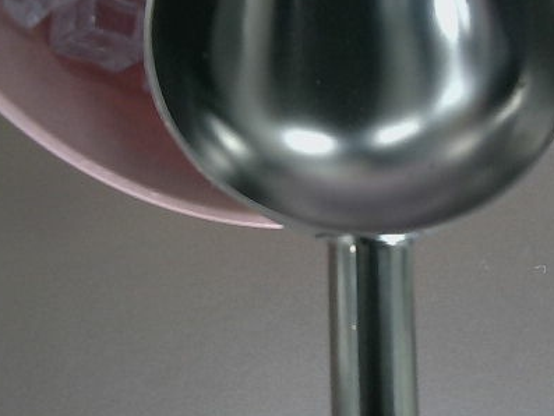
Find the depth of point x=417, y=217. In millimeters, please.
116 mm

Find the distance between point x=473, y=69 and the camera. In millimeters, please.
118 mm

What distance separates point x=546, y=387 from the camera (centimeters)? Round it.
31 cm

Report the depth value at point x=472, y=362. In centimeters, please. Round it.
30 cm

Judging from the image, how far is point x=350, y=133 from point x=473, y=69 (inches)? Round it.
1 in

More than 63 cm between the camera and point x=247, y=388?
no

